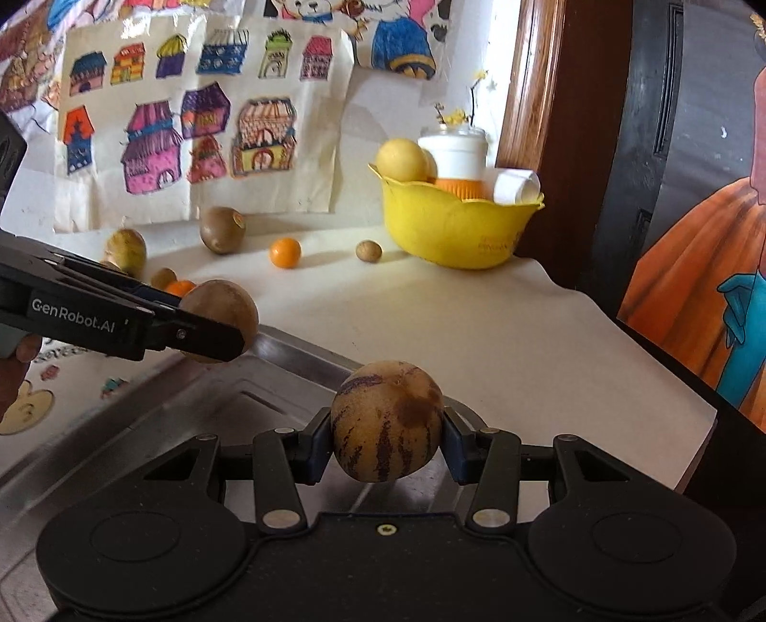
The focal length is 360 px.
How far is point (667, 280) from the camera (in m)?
0.469
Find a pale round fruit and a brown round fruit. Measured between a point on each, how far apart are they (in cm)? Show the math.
Pale round fruit: at (400, 161), depth ≈ 34.5 cm
Brown round fruit: at (387, 411), depth ≈ 11.6 cm
Gap across the image ≈ 20.4 cm
Depth gap = 34.5 − 11.6 = 22.9 cm
Total distance = √(gap across the image² + depth gap²) = √(20.4² + 22.9²) = 30.7 cm
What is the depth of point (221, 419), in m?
0.191
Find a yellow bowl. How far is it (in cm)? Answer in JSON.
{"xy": [472, 234], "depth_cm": 36.3}
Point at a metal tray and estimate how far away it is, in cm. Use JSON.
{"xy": [286, 379], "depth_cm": 22.9}
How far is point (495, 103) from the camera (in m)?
0.433
